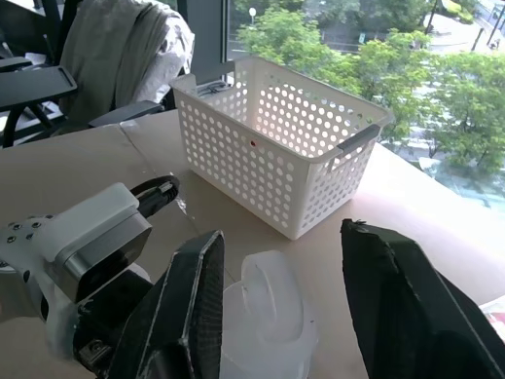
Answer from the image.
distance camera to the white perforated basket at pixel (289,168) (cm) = 42.0
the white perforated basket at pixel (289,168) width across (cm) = 27.2
